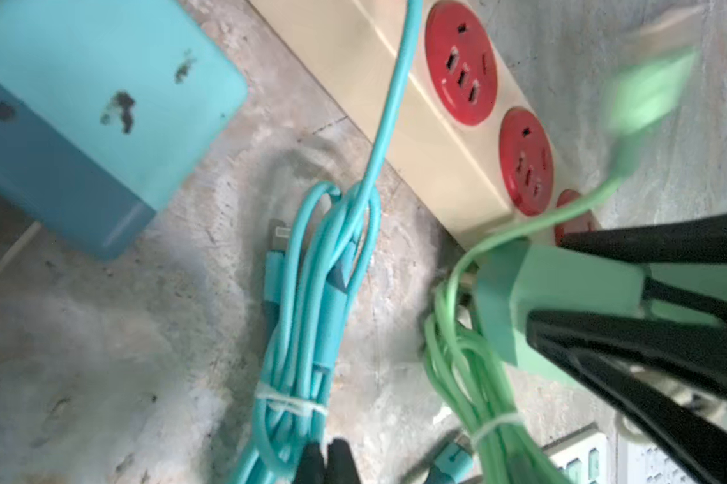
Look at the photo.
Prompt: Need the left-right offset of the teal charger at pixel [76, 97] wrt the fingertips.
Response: 4.5cm to the left

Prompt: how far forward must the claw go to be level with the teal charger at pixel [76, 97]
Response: ~1.5cm

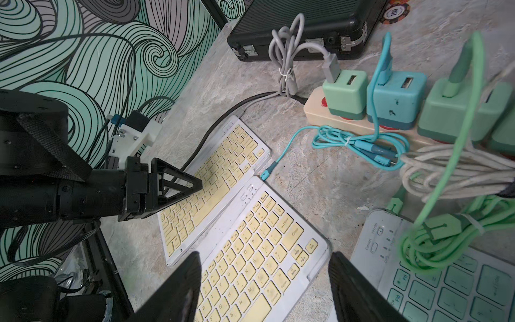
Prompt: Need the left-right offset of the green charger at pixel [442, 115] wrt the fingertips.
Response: 13.9cm to the right

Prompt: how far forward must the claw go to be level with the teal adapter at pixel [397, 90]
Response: ~10.1cm

